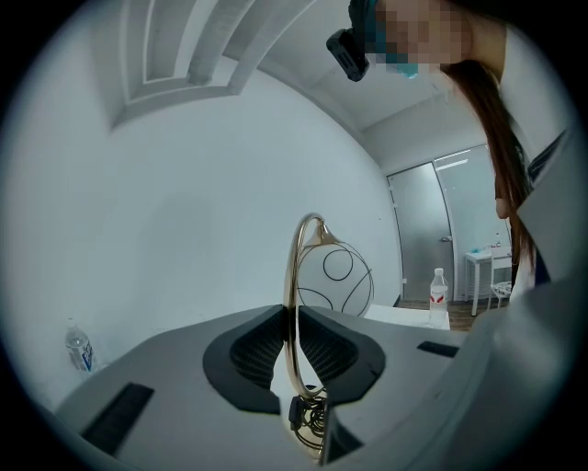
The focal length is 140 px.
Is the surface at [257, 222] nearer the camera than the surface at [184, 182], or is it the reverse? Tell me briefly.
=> Looks like the surface at [184, 182].
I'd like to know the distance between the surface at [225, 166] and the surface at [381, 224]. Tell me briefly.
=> Approximately 1772 mm.
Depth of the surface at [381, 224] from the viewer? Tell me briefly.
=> That's 1584 mm.
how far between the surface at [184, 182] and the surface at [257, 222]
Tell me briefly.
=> Approximately 312 mm.
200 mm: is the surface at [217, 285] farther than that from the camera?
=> yes
